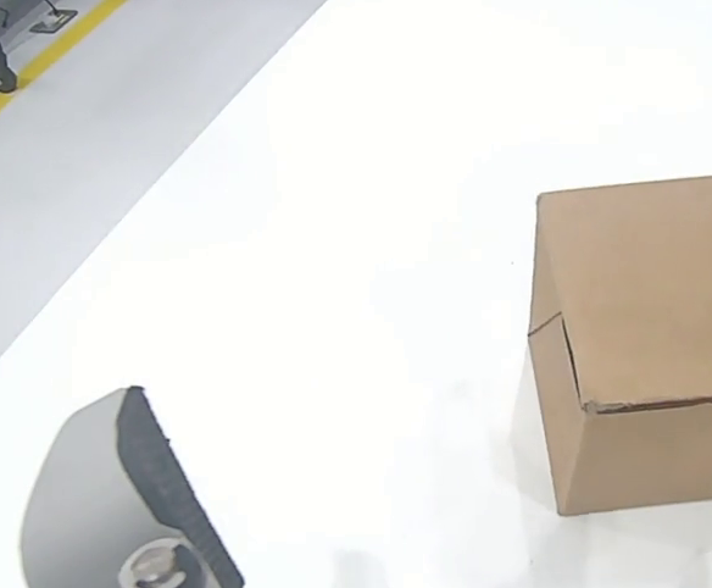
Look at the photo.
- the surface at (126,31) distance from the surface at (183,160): 1842 mm
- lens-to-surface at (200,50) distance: 1820 mm
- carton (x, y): (706,340)
